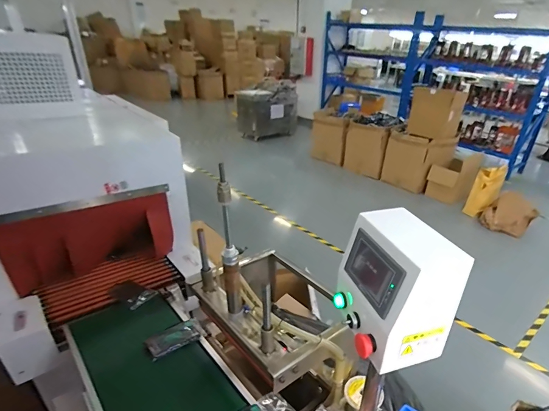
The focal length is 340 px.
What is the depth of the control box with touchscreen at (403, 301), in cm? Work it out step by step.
Endpoints: (428, 225), (378, 372)
True size ≈ 26.4 cm
Size in the image = √((428 - 378)² + (372 - 225)²) = 155 px
Distance from the camera = focal length × true size / size in the image = 340 × 26.4 / 155 = 57.9 cm
